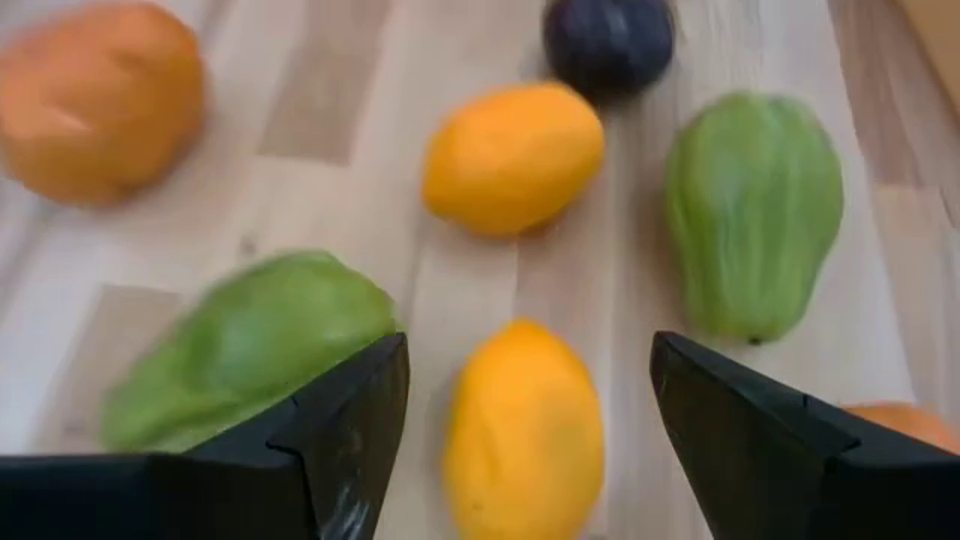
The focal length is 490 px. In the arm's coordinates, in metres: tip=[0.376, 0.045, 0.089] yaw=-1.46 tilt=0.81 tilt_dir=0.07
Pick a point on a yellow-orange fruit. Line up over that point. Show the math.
Yellow-orange fruit: at (524, 435)
Going straight down, the gripper lands at: (513, 401)
Gap right in the picture ≈ 0.003 m
Gap up in the picture ≈ -0.010 m
Picture right, in the arm's axes = (cos(yaw), sin(yaw)) = (cos(-1.46), sin(-1.46)) = (0.111, -0.994)
Picture up, in the arm's axes = (-sin(yaw), cos(yaw)) = (0.994, 0.111)
Move = gap right × picture right + gap up × picture up = 0.003 × (0.111, -0.994) + (-0.010) × (0.994, 0.111) = (-0.010, -0.004) m
New position = tip + move = (0.376, 0.045) + (-0.010, -0.004) = (0.366, 0.041) m
Length of the move = √((-0.010)² + (-0.004)²) = 0.011 m
Lined up to begin with (within 0.02 m)? 0.011 < 0.02, so yes
